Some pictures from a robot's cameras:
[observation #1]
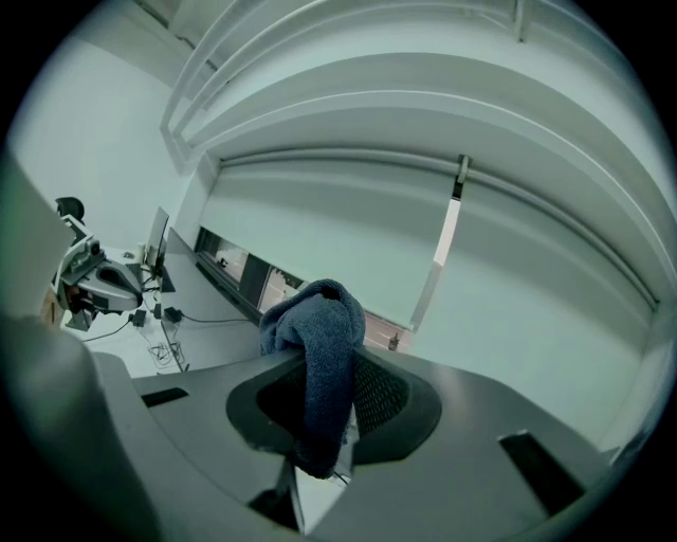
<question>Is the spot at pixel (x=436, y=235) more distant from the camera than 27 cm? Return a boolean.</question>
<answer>true</answer>
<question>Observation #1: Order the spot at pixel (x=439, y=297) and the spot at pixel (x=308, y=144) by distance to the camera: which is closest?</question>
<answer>the spot at pixel (x=439, y=297)</answer>
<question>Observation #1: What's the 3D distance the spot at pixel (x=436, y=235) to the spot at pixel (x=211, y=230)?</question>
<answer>144.6 cm</answer>
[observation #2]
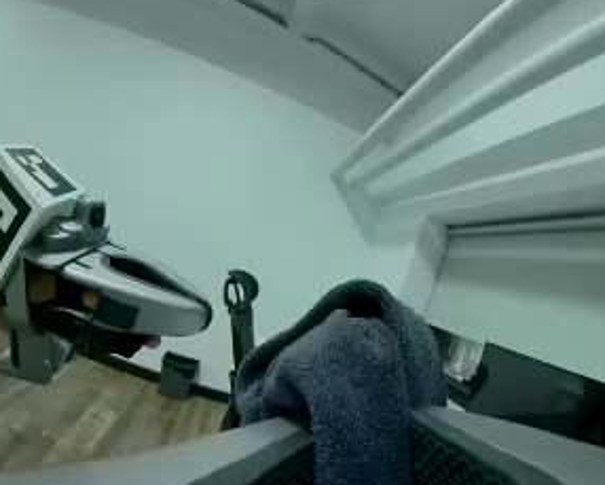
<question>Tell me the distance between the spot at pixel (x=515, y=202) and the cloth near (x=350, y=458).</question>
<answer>138.9 cm</answer>
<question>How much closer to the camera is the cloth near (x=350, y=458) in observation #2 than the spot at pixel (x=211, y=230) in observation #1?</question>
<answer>95.6 cm</answer>
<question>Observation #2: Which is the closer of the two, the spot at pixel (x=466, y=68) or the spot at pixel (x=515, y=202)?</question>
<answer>the spot at pixel (x=466, y=68)</answer>
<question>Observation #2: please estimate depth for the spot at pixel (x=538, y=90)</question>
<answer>88.2 cm</answer>
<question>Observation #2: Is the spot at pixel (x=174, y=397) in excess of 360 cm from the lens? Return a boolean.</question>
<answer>false</answer>
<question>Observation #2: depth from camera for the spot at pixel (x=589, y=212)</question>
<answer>88.5 cm</answer>
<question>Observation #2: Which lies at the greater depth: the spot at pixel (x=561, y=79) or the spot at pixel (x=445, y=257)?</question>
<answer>the spot at pixel (x=445, y=257)</answer>
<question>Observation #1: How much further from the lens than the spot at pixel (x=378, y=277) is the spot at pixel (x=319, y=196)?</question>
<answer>13.1 cm</answer>
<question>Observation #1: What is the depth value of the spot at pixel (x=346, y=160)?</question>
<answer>63.8 cm</answer>
